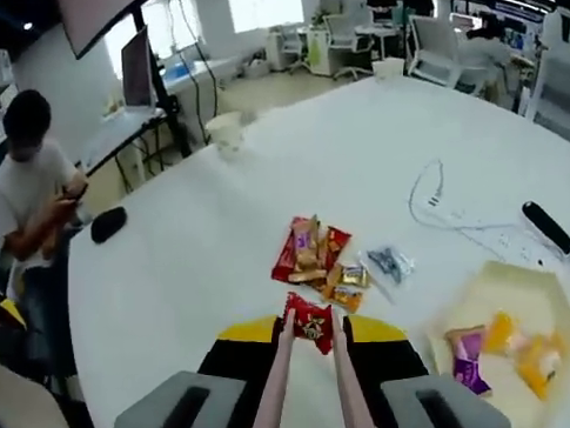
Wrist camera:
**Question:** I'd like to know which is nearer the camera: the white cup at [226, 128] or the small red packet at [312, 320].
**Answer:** the small red packet

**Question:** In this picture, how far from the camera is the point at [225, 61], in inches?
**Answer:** 71.1 in

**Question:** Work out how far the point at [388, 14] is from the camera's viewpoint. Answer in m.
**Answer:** 2.782 m

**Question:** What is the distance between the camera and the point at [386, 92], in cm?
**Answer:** 65.6 cm

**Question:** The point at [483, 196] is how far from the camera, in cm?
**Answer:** 30.5 cm

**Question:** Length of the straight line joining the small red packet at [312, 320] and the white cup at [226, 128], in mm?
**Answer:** 423 mm

